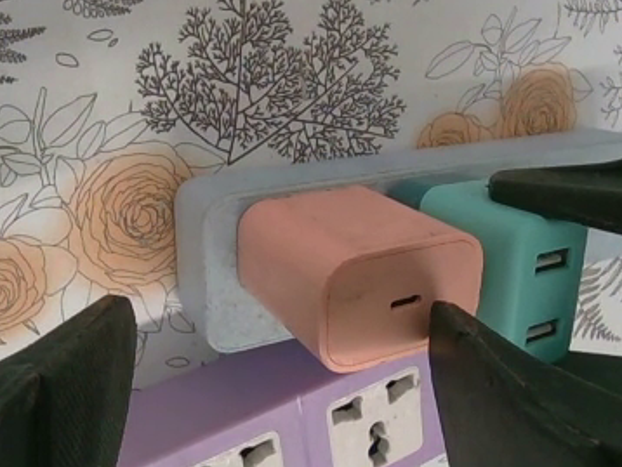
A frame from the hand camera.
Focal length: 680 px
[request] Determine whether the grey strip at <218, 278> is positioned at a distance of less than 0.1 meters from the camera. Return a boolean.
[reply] False
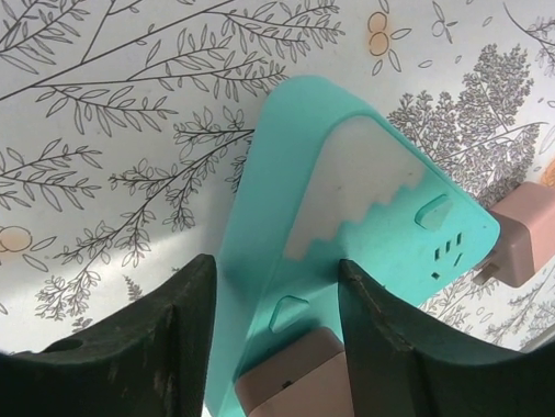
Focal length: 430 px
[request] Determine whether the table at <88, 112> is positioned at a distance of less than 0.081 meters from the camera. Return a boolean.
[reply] False
